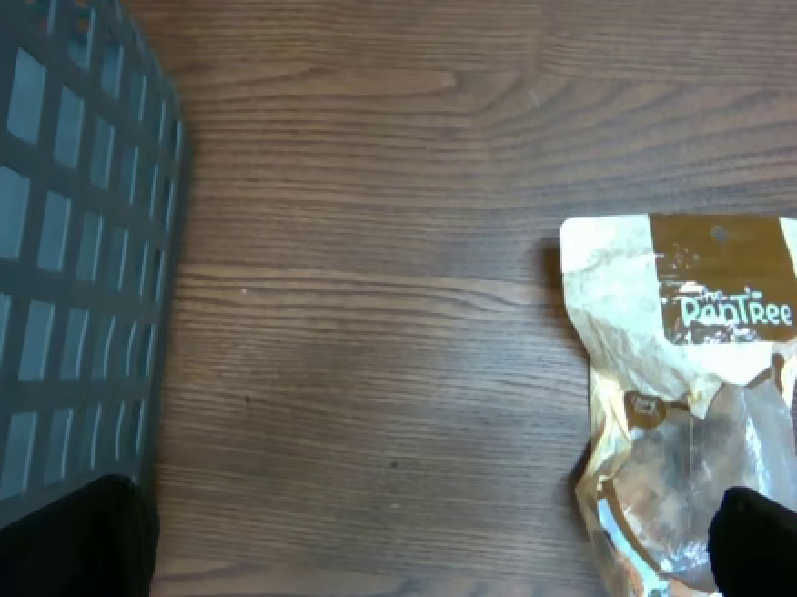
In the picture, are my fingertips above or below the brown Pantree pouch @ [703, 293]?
below
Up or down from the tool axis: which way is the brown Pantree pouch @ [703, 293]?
down
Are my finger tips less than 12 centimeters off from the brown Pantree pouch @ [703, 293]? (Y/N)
N
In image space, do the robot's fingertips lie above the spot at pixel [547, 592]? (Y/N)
Y
